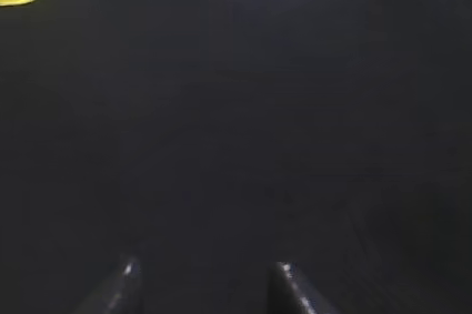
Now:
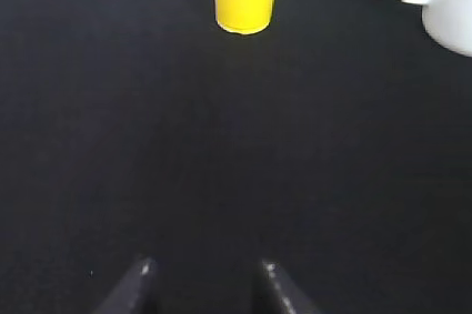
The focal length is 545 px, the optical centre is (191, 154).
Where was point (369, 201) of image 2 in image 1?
[188, 143]
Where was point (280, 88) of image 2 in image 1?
[73, 53]
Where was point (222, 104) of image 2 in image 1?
[17, 87]
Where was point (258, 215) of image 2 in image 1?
[87, 193]
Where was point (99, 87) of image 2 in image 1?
out of view
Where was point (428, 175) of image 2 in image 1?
[233, 101]
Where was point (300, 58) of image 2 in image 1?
[85, 16]
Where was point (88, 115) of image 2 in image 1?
out of view
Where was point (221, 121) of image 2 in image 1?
[21, 106]
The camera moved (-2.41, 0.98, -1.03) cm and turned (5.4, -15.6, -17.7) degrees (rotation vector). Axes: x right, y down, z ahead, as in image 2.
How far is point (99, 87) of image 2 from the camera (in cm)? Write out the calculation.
Same point in image 1: out of view, so can't triangulate
Depth ≈ 42.4 cm
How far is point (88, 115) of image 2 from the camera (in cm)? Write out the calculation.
Same point in image 1: out of view, so can't triangulate
Depth ≈ 40.2 cm
